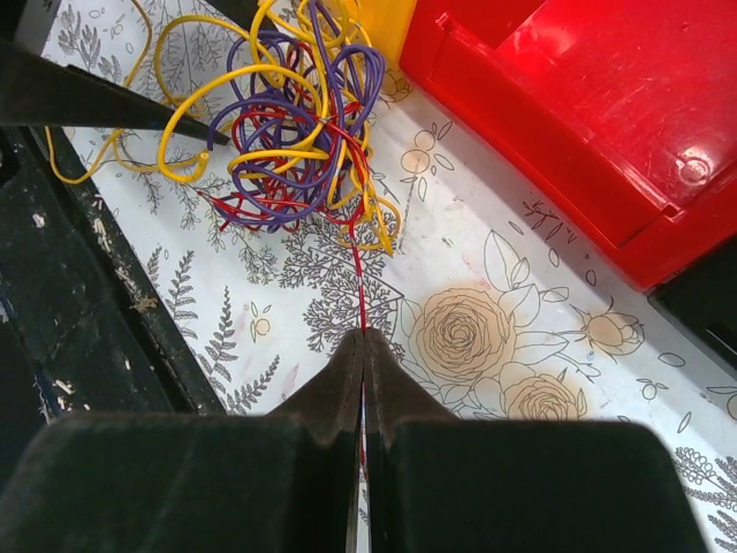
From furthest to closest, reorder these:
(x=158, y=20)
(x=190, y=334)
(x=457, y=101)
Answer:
1. (x=158, y=20)
2. (x=190, y=334)
3. (x=457, y=101)

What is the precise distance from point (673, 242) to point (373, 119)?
0.132m

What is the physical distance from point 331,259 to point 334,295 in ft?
0.054

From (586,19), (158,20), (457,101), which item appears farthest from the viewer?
(158,20)

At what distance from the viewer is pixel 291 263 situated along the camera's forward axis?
210 millimetres

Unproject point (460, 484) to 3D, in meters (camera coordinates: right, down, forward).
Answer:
(0.006, 0.014, 0.031)

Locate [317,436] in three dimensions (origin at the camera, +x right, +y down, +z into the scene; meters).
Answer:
(-0.005, 0.014, 0.041)

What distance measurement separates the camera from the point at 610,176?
0.442ft

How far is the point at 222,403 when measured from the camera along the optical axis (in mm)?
210

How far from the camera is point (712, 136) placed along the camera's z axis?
164 millimetres

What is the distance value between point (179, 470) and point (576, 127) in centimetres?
14.5

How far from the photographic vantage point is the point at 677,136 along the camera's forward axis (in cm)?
16.7

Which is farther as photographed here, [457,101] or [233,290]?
[233,290]

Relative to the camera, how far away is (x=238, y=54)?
0.233m

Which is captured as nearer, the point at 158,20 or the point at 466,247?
the point at 466,247

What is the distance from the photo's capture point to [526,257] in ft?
0.593

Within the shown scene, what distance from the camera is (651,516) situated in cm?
3.0

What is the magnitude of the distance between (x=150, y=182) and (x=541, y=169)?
19.7cm

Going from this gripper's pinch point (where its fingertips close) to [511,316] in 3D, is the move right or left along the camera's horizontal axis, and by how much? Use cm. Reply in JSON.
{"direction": "right", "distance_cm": 5.8}

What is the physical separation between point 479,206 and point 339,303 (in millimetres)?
73

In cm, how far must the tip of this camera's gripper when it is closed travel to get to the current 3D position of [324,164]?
6.4

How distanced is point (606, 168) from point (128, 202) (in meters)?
0.228

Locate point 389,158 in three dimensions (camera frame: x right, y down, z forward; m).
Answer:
(0.009, -0.055, 0.202)

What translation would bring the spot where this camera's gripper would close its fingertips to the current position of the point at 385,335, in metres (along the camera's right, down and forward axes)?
(0.008, 0.004, 0.044)

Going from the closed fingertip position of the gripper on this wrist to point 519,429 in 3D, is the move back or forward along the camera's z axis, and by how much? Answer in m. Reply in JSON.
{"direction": "back", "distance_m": 0.115}

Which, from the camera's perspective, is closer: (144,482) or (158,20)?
(144,482)

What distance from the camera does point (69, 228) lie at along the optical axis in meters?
0.261
